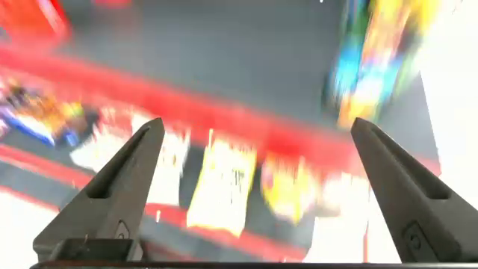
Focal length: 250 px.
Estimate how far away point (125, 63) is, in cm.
27.2
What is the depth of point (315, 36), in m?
0.326
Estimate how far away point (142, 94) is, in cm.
26.3
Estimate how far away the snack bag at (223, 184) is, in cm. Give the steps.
Actual span ≈ 13.2 cm
Edges: (199, 178), (249, 192)
Span in pixels = √((249 - 199)² + (192 - 178)²) = 52 px
Distance = focal length · actual span / span in pixels = 250 · 13.2 / 52 = 63.5 cm
